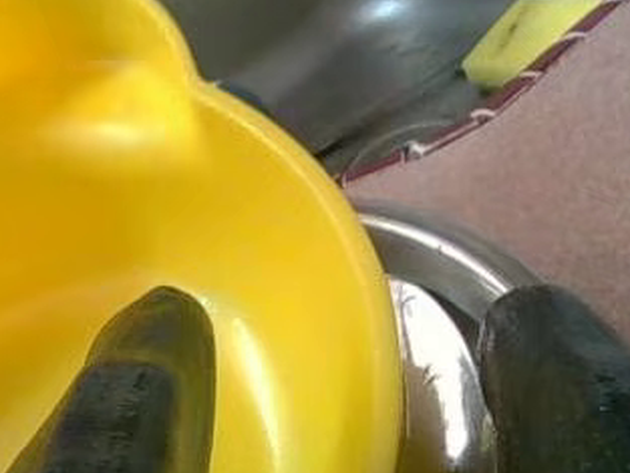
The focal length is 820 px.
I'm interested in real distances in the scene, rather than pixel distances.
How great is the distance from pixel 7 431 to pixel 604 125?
0.479 ft

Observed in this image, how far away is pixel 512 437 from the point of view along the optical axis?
9.2cm

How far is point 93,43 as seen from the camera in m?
0.14

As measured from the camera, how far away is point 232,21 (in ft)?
1.99

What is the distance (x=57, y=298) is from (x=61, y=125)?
34 mm

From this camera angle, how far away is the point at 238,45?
0.61 meters

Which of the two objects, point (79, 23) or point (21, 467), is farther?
point (79, 23)

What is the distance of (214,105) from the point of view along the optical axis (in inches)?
4.99

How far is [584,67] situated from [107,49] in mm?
127

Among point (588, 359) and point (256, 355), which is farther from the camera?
point (256, 355)

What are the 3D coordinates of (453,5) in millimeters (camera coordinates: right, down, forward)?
(98, -165, 588)

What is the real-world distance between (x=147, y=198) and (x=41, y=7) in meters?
0.04

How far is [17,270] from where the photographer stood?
15.7 centimetres

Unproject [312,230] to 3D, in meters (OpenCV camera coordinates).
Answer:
(0.000, -0.001, 0.114)

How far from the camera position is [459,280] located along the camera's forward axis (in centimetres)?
14.1

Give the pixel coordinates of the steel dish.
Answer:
(445,389)

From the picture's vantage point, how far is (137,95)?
0.472 ft
